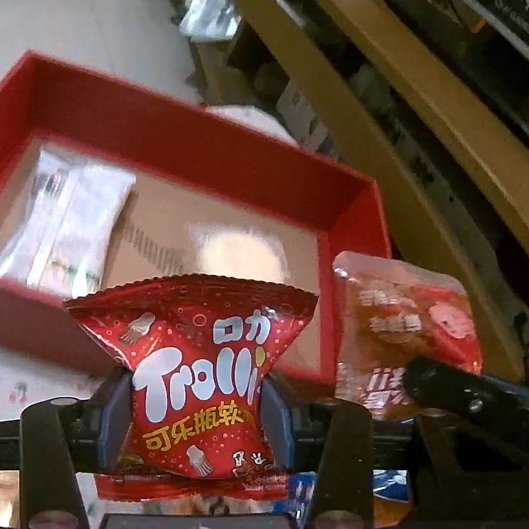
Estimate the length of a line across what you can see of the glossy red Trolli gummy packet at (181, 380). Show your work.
Real span ≈ 5.8 cm
Endpoints: (171, 471), (194, 274)
Span in pixels = sqrt((194 - 171)^2 + (471 - 274)^2) = 198 px
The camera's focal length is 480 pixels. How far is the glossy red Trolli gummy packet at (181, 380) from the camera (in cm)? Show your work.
Depth = focal length * real span / span in pixels = 480 * 5.8 / 198 = 14.1 cm
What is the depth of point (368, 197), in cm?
35.8
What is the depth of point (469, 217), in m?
0.44
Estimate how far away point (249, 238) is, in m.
0.31
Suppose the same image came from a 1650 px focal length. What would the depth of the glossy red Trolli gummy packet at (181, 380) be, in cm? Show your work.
Depth = focal length * real span / span in pixels = 1650 * 5.8 / 198 = 48.3 cm
